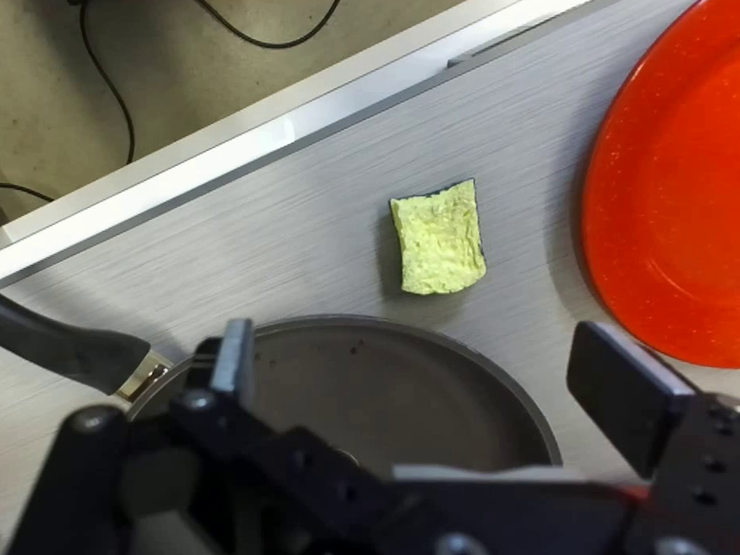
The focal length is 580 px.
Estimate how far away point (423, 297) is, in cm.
39.3
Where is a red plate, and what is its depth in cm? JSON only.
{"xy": [711, 212], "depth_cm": 37.1}
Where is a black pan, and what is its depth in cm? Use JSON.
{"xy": [379, 379], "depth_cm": 41.2}
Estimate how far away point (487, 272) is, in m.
0.39
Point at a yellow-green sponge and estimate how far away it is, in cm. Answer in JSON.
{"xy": [437, 240], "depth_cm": 36.4}
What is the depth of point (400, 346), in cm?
40.2
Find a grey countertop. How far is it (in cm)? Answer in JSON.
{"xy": [283, 221], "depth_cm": 37.1}
